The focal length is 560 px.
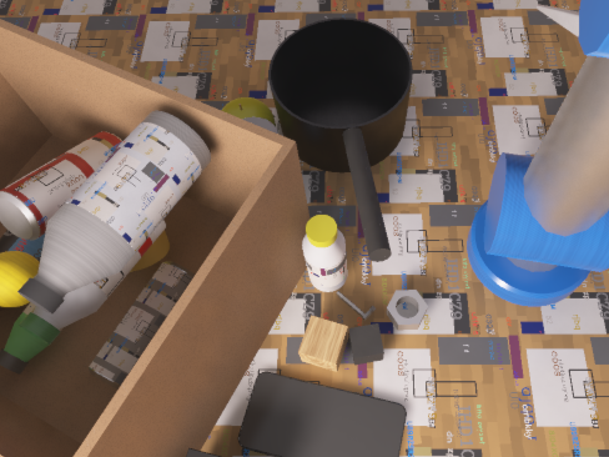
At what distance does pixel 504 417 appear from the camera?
1.809ft

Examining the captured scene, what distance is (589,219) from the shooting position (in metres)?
0.46

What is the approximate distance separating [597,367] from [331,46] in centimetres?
49.8

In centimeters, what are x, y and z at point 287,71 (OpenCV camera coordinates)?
(-2.1, -20.1, 71.7)

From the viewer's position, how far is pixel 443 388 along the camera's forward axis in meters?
0.57

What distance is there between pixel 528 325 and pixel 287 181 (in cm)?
31.6

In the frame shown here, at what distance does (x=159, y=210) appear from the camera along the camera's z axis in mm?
472

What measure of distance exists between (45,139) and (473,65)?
58.3 centimetres

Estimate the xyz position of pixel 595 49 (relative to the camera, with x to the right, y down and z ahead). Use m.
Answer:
(0.152, -0.094, 0.278)

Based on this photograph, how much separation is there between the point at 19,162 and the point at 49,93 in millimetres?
146

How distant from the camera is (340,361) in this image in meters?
0.59

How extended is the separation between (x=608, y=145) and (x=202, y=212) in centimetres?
46.5

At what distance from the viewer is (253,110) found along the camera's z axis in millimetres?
674

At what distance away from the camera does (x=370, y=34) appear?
694 millimetres

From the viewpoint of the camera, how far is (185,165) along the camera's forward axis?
1.583 ft

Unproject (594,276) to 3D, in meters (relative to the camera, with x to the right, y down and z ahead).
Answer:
(0.329, 0.055, 0.606)

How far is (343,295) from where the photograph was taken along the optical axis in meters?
0.62
